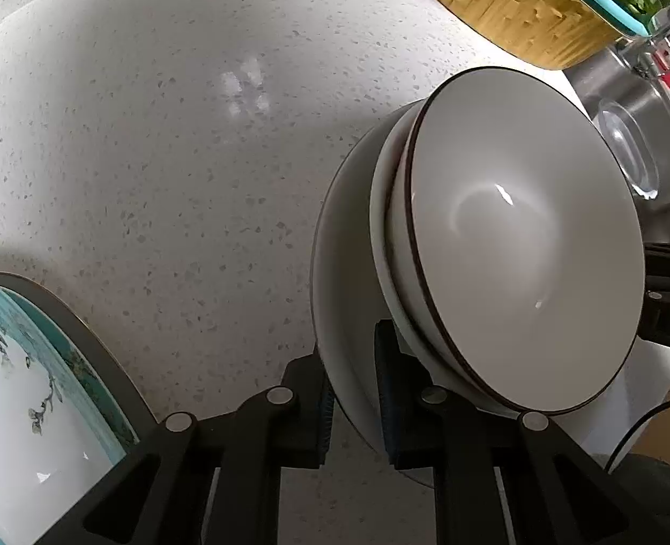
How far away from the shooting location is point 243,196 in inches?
5.69

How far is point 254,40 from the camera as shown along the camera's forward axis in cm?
15.9

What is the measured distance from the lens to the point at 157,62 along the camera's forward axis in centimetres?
14.4

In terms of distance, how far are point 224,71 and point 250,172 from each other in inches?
2.65

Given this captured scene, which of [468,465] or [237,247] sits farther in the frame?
[237,247]

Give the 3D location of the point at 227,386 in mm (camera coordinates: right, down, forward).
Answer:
(-46, 49, 131)

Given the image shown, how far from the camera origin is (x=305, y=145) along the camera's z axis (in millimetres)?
156

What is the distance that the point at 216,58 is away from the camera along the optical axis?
0.497 feet

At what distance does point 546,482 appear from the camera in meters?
0.047

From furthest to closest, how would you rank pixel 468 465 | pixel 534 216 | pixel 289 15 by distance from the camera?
1. pixel 289 15
2. pixel 534 216
3. pixel 468 465

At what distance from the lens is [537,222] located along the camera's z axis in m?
0.121

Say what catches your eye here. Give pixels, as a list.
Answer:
- yellow basket [506,6]
- steel sink [649,139]
- teal floral plate [6,418]
- white plate [336,290]

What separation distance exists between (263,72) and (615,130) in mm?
894

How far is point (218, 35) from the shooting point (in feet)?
0.505

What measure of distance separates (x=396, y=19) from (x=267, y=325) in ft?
0.735

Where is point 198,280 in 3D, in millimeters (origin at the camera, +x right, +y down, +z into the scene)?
(-59, 4, 135)

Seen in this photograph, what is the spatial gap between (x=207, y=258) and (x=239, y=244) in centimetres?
1.6

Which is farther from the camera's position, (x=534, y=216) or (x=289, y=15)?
(x=289, y=15)
